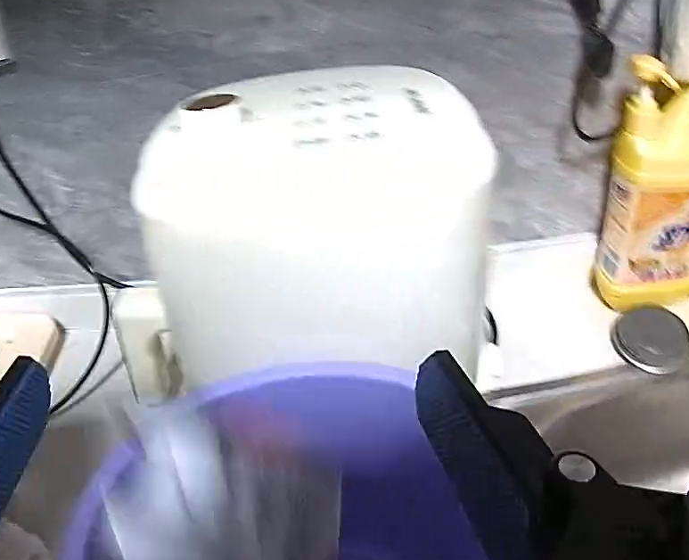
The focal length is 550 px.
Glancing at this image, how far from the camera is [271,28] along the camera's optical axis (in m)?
0.41

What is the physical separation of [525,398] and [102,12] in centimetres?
48.2

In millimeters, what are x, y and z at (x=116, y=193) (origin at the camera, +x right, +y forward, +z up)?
(-215, 482, 80)

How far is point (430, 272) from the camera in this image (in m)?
0.27

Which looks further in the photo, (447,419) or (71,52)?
(71,52)

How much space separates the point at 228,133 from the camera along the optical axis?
0.30 meters

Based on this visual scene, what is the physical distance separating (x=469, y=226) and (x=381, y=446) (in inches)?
4.76

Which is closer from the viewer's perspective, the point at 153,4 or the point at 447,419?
the point at 447,419

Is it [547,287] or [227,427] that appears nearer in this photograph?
[227,427]

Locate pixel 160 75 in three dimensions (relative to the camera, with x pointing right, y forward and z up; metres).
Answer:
(-0.151, 0.420, 0.172)

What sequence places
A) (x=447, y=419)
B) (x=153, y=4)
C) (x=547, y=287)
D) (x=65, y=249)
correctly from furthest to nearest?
(x=547, y=287) → (x=65, y=249) → (x=153, y=4) → (x=447, y=419)

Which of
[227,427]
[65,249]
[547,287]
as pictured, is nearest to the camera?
[227,427]

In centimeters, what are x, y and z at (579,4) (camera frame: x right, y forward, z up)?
(21.7, 40.2, 22.5)

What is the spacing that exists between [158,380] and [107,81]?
0.26 metres

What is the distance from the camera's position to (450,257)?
0.888ft

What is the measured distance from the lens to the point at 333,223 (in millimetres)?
245

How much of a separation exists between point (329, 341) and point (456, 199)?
0.10 meters

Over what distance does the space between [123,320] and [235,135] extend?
0.579 feet

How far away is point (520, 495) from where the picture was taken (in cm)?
8.1

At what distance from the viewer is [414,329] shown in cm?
28.6

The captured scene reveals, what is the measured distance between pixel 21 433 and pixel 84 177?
0.43 metres

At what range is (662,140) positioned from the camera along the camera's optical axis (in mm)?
410

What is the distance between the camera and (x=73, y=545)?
0.19 meters
